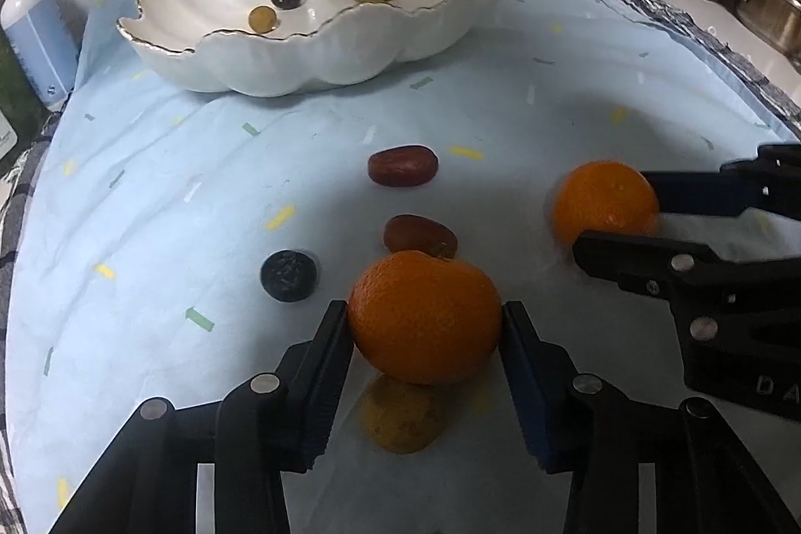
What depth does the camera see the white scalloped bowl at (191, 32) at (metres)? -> 0.250 metres
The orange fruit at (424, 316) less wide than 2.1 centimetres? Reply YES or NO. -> NO
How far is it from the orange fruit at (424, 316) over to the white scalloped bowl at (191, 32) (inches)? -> 11.6 inches
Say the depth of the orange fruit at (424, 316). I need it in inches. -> 4.0 inches
